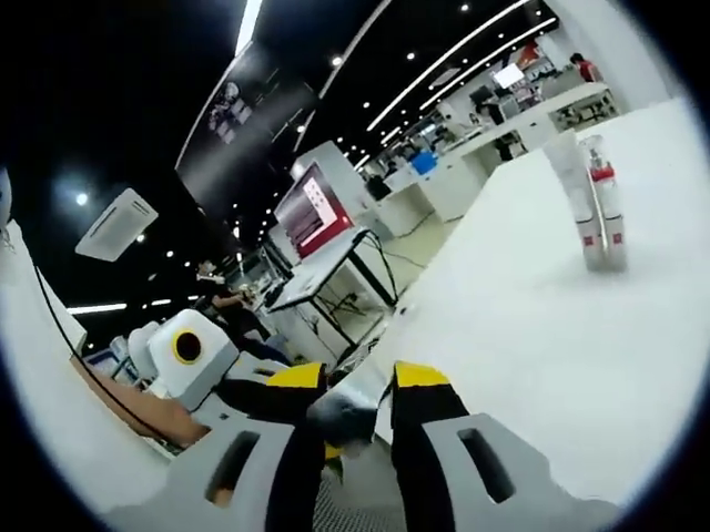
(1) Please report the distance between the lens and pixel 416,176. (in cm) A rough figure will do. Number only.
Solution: 315
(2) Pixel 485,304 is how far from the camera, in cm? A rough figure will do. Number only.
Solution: 34
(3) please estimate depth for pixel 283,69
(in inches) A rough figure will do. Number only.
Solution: 18
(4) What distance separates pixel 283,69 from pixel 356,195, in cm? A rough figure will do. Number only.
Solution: 437
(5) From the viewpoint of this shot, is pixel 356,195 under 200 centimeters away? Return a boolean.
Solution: false
